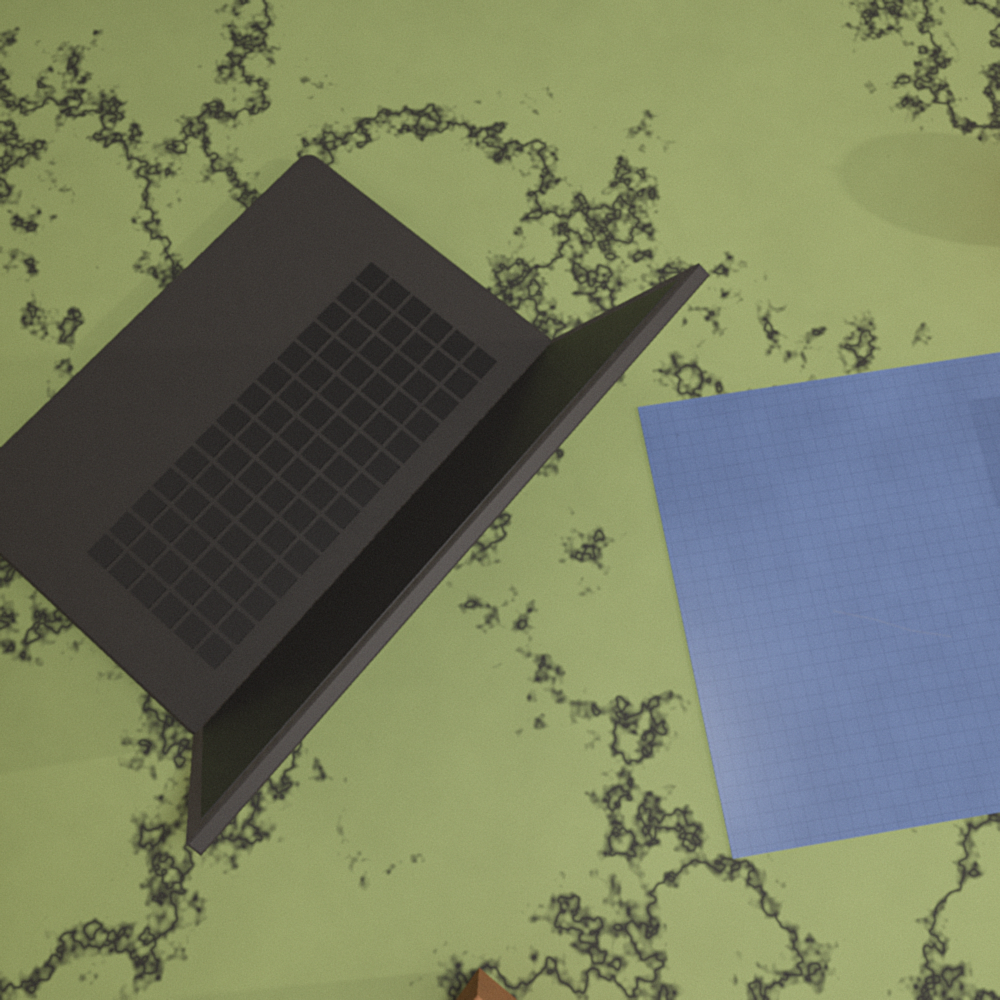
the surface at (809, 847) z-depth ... 59 cm
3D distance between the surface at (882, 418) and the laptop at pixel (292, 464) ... 39 cm
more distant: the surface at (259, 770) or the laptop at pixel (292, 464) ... The laptop at pixel (292, 464)
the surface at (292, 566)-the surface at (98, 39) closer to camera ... The surface at (292, 566)
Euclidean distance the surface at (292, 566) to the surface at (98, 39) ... 43 cm
